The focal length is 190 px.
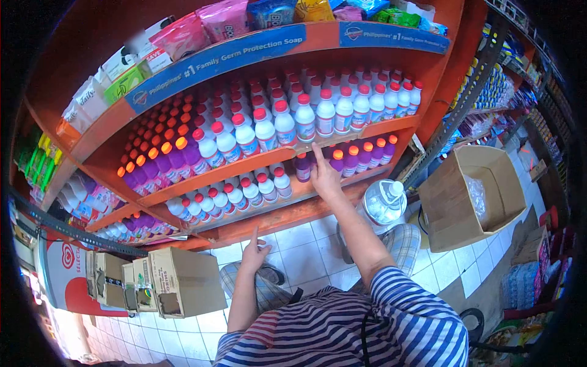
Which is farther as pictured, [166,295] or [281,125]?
[166,295]

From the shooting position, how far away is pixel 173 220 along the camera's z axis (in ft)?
1.905

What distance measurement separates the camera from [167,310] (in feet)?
1.667

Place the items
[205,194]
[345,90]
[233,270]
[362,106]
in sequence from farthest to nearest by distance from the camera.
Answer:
1. [205,194]
2. [233,270]
3. [362,106]
4. [345,90]

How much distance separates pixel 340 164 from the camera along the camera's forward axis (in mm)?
641

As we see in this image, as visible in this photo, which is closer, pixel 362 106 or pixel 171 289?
pixel 362 106

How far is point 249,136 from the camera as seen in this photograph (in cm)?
38.6

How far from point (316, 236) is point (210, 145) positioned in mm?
765

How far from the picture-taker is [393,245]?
49.5cm

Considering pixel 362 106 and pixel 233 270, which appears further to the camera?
pixel 233 270

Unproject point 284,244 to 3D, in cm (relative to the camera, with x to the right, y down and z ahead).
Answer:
(-6.4, 31.7, 96.1)

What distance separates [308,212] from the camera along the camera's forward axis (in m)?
0.962

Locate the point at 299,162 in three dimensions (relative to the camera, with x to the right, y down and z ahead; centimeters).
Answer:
(1.3, -7.7, 65.1)

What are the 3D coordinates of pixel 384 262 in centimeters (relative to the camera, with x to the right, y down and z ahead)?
(17.8, 15.7, 32.3)

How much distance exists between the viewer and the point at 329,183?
461mm

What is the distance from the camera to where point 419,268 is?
838mm

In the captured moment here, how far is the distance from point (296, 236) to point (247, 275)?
0.554 meters

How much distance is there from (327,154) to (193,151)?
0.425 m

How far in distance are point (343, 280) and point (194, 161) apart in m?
0.851

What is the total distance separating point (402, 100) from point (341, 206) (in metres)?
0.330

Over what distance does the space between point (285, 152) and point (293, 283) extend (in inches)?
28.14

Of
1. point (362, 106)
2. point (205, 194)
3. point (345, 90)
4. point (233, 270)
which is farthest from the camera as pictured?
point (205, 194)

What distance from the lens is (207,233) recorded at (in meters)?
0.904
